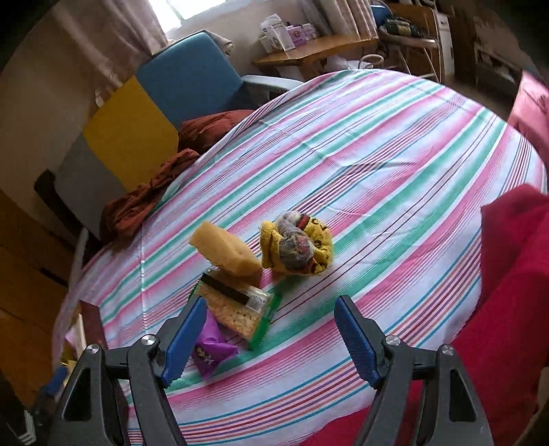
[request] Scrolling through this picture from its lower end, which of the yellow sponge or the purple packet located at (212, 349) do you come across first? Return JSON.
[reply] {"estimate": "the purple packet"}
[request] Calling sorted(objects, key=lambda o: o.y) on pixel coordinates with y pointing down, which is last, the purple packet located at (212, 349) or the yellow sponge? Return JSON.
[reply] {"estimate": "the purple packet"}
